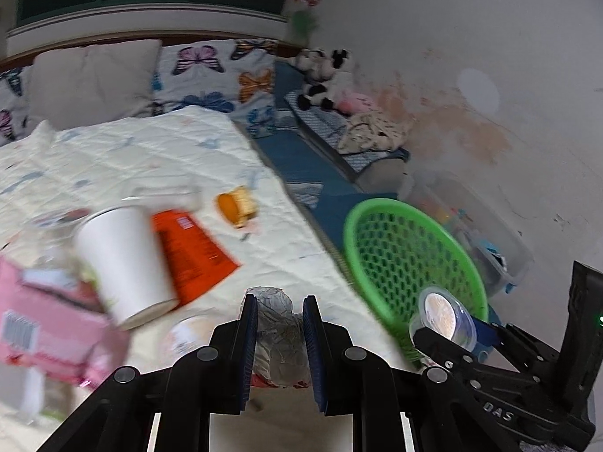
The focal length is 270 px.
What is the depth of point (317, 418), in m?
0.178
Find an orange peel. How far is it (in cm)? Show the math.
Position in the image: (236, 209)
Opposite edges: (230, 191), (246, 225)
Apparent size = sqrt((246 - 230)**2 + (225 - 191)**2) = 38 px
Actual size ~ 4.3 cm
Depth = focal length * actual size / apparent size = 270 * 4.3 / 38 = 30.6 cm
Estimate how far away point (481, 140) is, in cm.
72.0
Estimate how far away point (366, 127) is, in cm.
98.2
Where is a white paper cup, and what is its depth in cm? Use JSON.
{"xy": [124, 261], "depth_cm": 17.4}
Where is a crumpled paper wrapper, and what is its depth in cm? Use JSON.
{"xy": [275, 332], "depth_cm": 11.4}
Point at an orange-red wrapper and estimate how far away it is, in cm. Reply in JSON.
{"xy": [194, 253], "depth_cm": 25.1}
